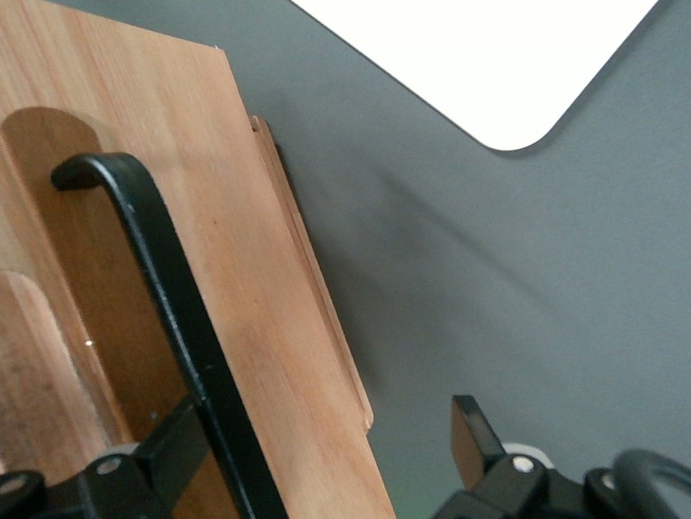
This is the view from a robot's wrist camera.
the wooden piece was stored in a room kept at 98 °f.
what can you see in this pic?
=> there's a light wooden piece with a black handle, a grey surface, a bright white panel with a rounded corner, and black gripper parts along the bottom.
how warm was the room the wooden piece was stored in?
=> it was kept at 98 °f.
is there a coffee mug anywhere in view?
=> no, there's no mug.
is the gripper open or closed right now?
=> it looks open, with its two sides spread well apart.
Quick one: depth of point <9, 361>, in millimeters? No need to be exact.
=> approximately 121 millimeters
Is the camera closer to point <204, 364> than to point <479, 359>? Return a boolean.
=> true
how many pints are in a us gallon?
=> there are 8 pints in a us gallon.
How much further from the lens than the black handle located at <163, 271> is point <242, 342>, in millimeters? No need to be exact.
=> approximately 70 millimeters
